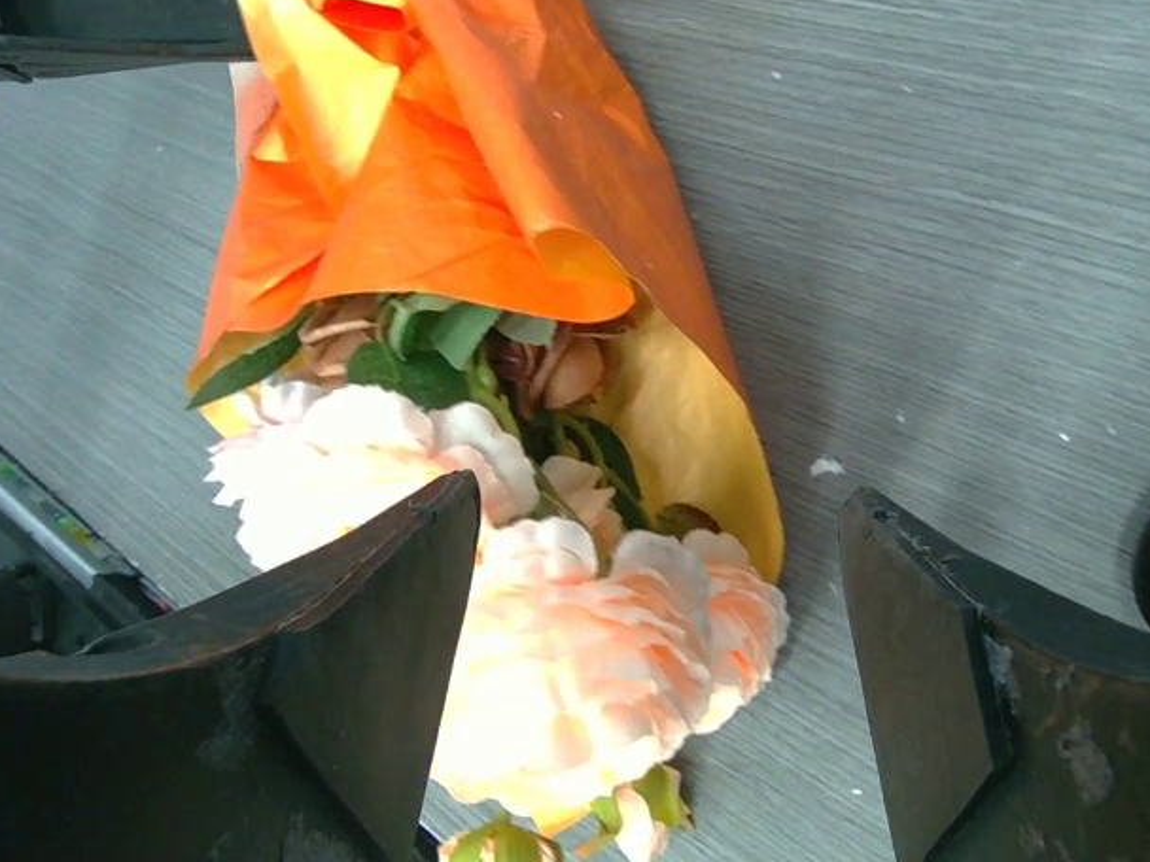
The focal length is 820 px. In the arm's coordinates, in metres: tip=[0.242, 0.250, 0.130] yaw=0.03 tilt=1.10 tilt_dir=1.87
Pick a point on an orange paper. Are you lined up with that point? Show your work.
Orange paper: at (456, 167)
Going straight down, the gripper lands at: (836, 517)
Gap right in the image ≈ -0.095 m
Gap up in the image ≈ 0.105 m
Image right, in the arm's axes = (cos(yaw), sin(yaw)) = (cos(0.03), sin(0.03)) = (1.000, 0.030)
Image up, in the arm's axes = (-sin(yaw), cos(yaw)) = (-0.030, 1.000)
Move = gap right * image right + gap up * image up = -0.095 * (1.000, 0.030) + 0.105 * (-0.030, 1.000) = (-0.098, 0.102) m
Target = tip + move = (0.242, 0.250) + (-0.098, 0.102) = (0.144, 0.352) m
Length of the move = sqrt((-0.098)^2 + 0.102^2) = 0.141 m
Lined up (within 0.02 m)? 0.141 >= 0.02, so no
